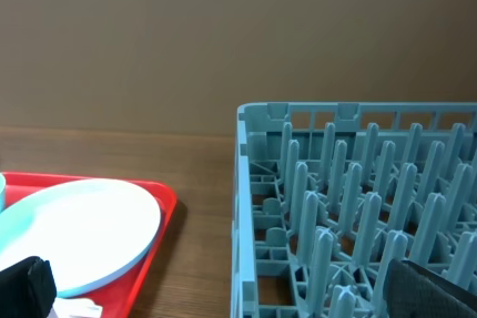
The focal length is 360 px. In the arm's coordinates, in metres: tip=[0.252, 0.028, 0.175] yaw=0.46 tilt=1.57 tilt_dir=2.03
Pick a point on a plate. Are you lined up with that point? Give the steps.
Plate: at (73, 235)
Spot straight below the gripper: below the image
Gap right in the image ≈ -0.166 m
Gap up in the image ≈ 0.244 m
Image right, in the arm's axes = (cos(yaw), sin(yaw)) = (cos(0.46), sin(0.46)) = (0.896, 0.444)
Image up, in the arm's axes = (-sin(yaw), cos(yaw)) = (-0.444, 0.896)
Move = gap right * image right + gap up * image up = -0.166 * (0.896, 0.444) + 0.244 * (-0.444, 0.896) = (-0.257, 0.145) m
New position = tip + move = (0.252, 0.028) + (-0.257, 0.145) = (-0.005, 0.173) m
Distance to move = sqrt((-0.257)^2 + 0.145^2) = 0.295 m
Lined up (within 0.02 m)? 0.295 >= 0.02, so no
